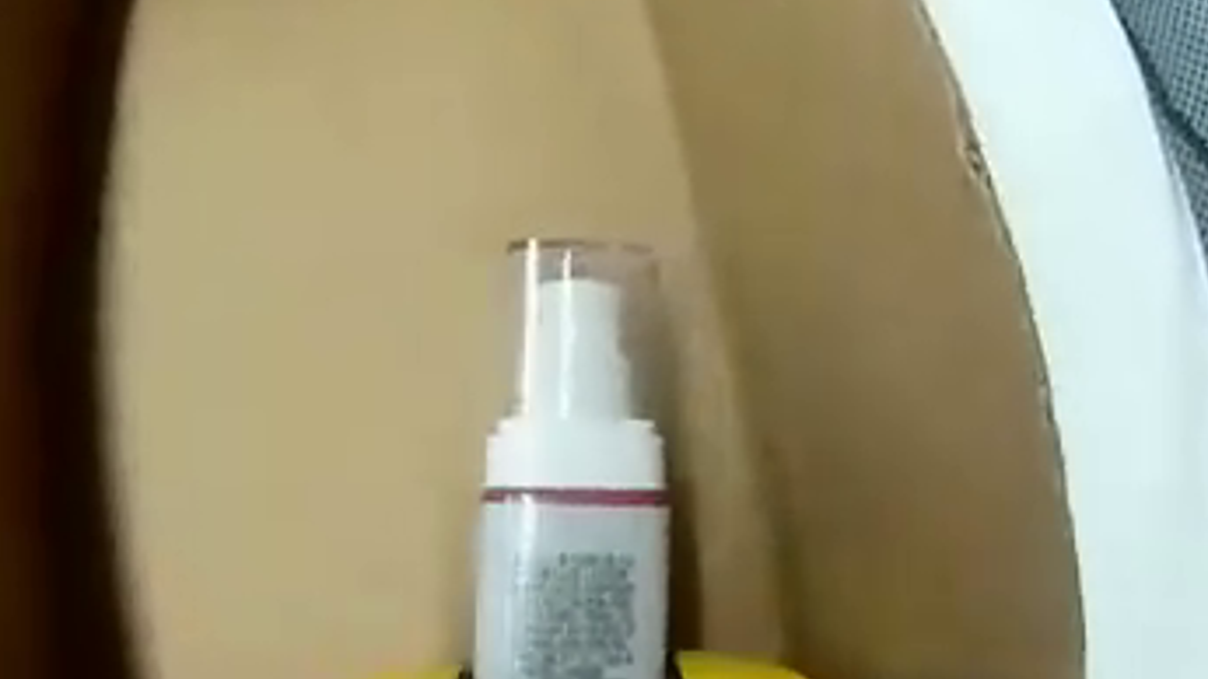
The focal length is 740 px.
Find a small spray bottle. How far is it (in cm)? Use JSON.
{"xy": [572, 544], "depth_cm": 10.7}
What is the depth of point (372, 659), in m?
0.13
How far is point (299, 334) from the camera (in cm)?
14.2
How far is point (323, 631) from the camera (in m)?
0.13
